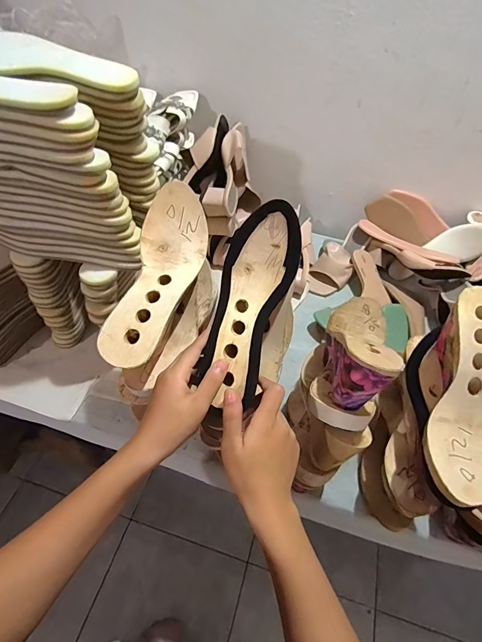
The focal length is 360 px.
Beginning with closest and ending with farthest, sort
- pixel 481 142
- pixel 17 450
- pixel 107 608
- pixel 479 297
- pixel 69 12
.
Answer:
pixel 479 297 → pixel 69 12 → pixel 481 142 → pixel 107 608 → pixel 17 450

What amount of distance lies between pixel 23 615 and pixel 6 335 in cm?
48.1

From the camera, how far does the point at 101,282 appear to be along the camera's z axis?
0.532 m

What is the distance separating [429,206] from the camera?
834 mm

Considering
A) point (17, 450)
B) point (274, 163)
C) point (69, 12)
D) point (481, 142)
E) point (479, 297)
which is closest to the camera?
point (479, 297)

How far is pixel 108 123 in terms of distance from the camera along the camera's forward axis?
44.8 cm

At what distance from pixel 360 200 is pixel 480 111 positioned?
277 millimetres

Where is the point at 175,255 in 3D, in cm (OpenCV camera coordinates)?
(-8.1, -8.1, 44.7)

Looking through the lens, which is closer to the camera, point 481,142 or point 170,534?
point 481,142

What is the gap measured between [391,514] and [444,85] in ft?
2.528

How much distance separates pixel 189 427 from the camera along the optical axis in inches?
13.41

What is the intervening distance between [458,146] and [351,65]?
0.280m

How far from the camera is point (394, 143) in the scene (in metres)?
0.774

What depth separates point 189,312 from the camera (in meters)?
0.475

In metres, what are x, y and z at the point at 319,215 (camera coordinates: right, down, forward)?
(0.205, -0.274, 0.940)

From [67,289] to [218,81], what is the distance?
0.575 m

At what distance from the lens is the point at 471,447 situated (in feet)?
1.339

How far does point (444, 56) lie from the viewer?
0.655 metres

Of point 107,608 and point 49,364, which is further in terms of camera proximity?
point 107,608

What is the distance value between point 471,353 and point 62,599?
3.986 ft

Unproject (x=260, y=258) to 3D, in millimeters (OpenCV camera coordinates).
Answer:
(22, -72, 420)

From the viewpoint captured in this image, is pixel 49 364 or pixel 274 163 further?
pixel 274 163

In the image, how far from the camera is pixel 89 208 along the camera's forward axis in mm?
475
